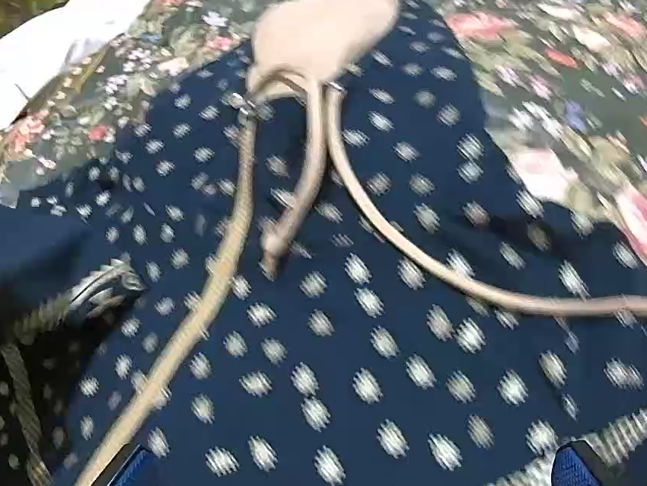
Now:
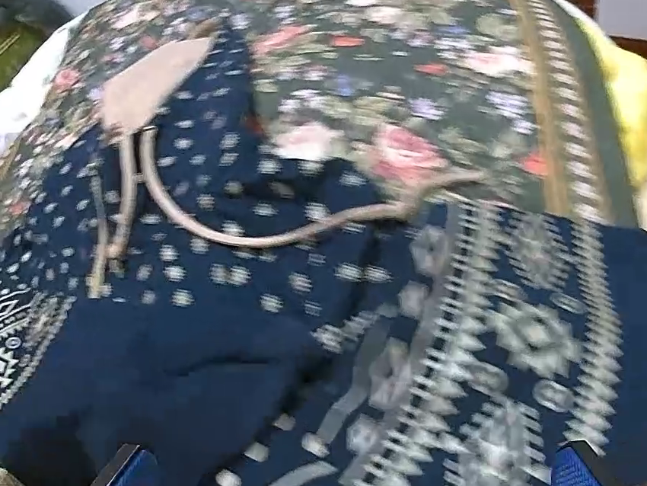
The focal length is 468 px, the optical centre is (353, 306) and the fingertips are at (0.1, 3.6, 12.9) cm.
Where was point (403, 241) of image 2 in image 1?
out of view
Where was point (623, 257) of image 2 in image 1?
out of view
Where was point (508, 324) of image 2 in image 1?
out of view
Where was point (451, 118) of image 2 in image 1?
out of view
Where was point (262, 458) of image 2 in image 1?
out of view
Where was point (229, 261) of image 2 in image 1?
[456, 310]
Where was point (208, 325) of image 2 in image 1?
[424, 393]
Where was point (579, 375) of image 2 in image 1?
out of view
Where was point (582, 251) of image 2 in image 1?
out of view
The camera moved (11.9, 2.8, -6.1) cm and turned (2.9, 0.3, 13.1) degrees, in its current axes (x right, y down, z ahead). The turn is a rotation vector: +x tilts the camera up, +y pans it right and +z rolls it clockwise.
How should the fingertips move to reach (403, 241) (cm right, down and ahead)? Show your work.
Same point in image 1: out of view, so can't triangulate
Depth ≈ 24.2 cm
Right of the camera = (x - centre x) * depth / focal length = (403 - 353) * 24.2 / 468 = 2.6 cm
Down from the camera = (y - centre y) * depth / focal length = (241 - 306) * 24.2 / 468 = -3.4 cm
From the fingertips = (right, down, depth) - fingertips = (2.6, -3.4, 24.2) - (0.1, 3.6, 12.9) = (2.5, -7.0, 11.3) cm
Between the fingers? no
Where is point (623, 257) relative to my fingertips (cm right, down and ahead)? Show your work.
Same point in image 1: out of view, so can't triangulate
Depth ≈ 22.1 cm
Right of the camera ≈ 14.5 cm
Down from the camera ≈ -2.7 cm
From the fingertips = (right, down, depth) - fingertips = (14.5, -2.7, 22.1) - (0.1, 3.6, 12.9) = (14.4, -6.3, 9.2) cm
Between the fingers? no
